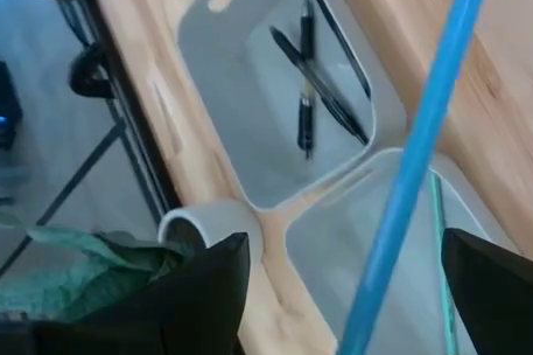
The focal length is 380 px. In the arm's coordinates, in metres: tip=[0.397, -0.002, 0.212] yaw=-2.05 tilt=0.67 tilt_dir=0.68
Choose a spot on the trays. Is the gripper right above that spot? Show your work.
Trays: at (224, 84)
Going straight down, the gripper lands at: (495, 183)
Error right in the image ~ -0.229 m
Error up in the image ~ 0.088 m
Image right, in the arm's axes = (cos(yaw), sin(yaw)) = (cos(-2.05), sin(-2.05)) = (-0.461, -0.887)
Image up, in the arm's axes = (-sin(yaw), cos(yaw)) = (0.887, -0.461)
Move = error right * image right + error up * image up = -0.229 * (-0.461, -0.887) + 0.088 * (0.887, -0.461) = (0.184, 0.163) m
Goal = tip + move = (0.397, -0.002) + (0.184, 0.163) = (0.581, 0.161) m
Distance to move = sqrt(0.184**2 + 0.163**2) = 0.246 m
Lined up (within 0.02 m)? 0.246 >= 0.02, so no
